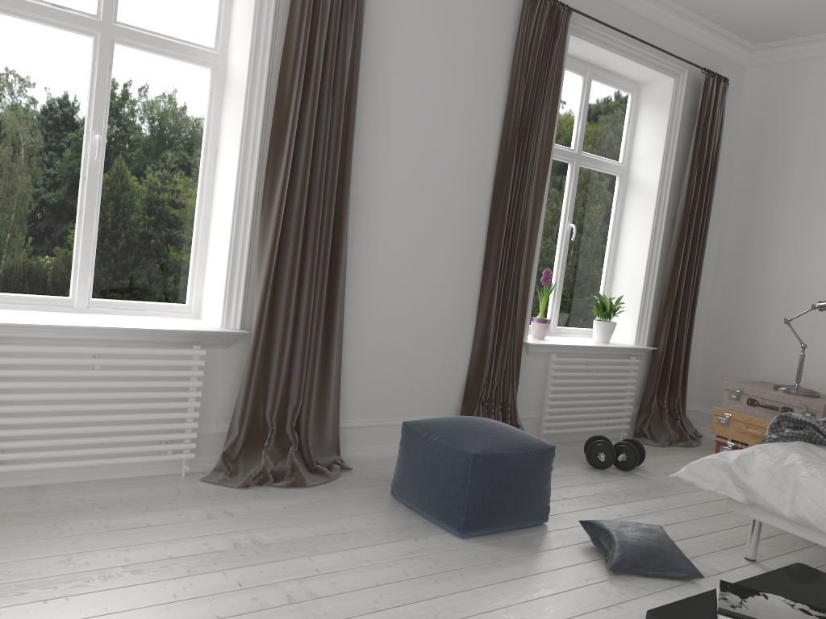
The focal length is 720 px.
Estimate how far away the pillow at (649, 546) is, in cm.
294.0
